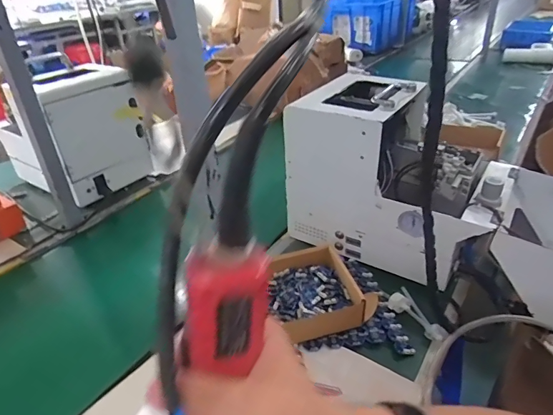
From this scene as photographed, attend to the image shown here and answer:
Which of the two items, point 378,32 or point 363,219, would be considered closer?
point 363,219

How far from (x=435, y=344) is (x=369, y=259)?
0.18 metres

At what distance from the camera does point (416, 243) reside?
64.4 cm

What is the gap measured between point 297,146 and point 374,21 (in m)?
1.67

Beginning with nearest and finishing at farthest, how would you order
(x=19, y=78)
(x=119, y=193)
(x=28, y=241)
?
(x=19, y=78) < (x=28, y=241) < (x=119, y=193)

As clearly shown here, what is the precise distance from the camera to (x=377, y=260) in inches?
28.05

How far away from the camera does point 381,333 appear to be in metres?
0.60

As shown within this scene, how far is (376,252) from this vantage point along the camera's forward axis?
704 millimetres

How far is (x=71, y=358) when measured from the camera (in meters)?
0.93

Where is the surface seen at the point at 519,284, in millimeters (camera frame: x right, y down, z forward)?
(350, 111, 588)

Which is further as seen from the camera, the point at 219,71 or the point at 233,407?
the point at 219,71

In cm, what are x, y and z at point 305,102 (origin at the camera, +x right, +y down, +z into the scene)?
(4.8, -17.0, 66.1)

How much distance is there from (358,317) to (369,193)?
0.20m

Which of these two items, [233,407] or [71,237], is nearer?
[233,407]

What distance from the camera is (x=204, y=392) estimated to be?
0.20 metres

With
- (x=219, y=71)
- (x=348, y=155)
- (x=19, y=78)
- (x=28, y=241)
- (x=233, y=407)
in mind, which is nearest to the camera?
(x=233, y=407)

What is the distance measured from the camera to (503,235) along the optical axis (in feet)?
1.84

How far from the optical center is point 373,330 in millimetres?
602

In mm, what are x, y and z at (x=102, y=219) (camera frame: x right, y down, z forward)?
(-418, 28, 980)

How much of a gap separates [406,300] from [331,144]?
0.27 m

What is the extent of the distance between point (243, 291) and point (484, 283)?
606 mm

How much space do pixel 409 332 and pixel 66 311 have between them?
76.5 cm

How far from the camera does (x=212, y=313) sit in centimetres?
19.2
